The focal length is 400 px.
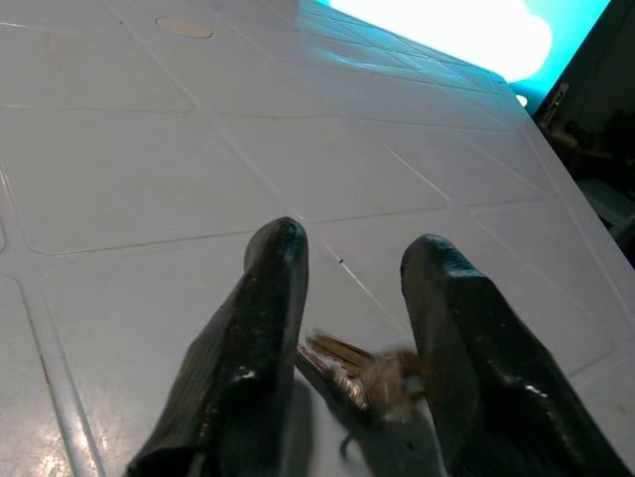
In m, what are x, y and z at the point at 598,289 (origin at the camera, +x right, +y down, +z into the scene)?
(0.159, 0.030, 0.229)

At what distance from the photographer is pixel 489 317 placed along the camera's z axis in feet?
0.219

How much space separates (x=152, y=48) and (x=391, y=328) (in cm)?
26.6

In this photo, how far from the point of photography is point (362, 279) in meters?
0.172

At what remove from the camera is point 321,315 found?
0.149 metres

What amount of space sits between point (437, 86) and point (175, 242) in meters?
0.403

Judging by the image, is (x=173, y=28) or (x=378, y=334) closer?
(x=378, y=334)

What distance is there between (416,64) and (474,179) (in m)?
0.290

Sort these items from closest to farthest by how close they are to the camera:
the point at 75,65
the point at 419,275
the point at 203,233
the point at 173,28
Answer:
1. the point at 419,275
2. the point at 203,233
3. the point at 75,65
4. the point at 173,28

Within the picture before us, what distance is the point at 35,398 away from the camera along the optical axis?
0.332ft

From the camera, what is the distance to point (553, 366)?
62 mm

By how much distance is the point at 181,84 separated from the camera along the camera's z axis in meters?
0.260

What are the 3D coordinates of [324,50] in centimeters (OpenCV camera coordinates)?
(0.7, -20.0, 43.3)

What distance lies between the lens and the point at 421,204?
0.788ft

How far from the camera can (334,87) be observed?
1.144ft

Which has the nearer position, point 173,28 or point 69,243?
point 69,243

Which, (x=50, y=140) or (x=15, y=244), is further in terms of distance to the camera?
(x=50, y=140)

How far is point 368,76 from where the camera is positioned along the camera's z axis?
410 mm

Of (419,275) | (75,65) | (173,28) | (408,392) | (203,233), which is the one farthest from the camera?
(173,28)

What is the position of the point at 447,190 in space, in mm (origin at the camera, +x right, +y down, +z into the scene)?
(85, -30, 266)

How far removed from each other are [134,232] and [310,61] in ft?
0.957

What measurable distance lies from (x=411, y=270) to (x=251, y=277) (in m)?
0.044

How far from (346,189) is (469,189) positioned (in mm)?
102
